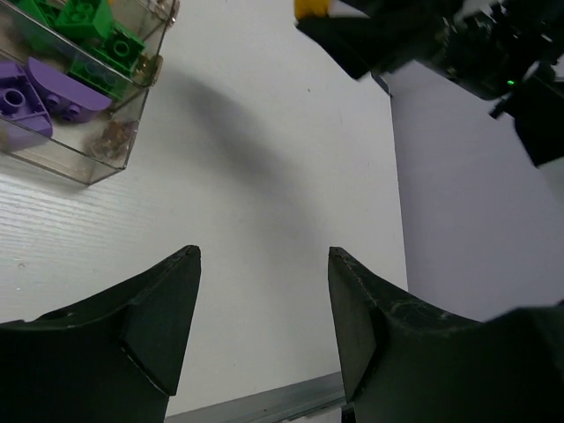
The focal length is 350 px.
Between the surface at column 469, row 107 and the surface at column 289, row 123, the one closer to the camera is the surface at column 289, row 123.
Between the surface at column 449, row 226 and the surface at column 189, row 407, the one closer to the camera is the surface at column 189, row 407.
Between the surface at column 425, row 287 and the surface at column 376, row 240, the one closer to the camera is the surface at column 376, row 240.
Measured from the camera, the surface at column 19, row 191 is 27 centimetres away.
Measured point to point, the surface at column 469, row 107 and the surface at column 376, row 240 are 44 centimetres apart.
